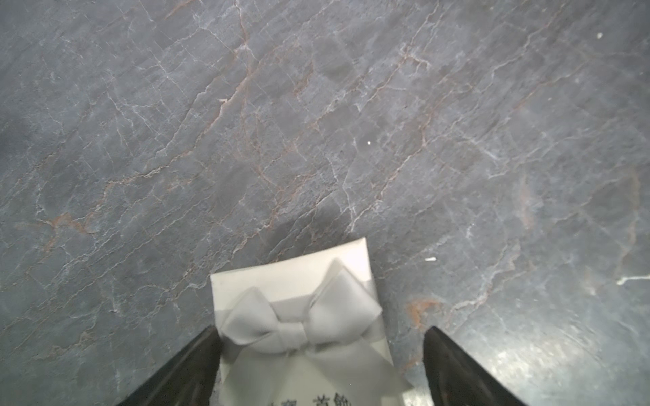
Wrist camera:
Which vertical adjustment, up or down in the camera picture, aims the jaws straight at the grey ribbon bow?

It has to go up to point at the grey ribbon bow.

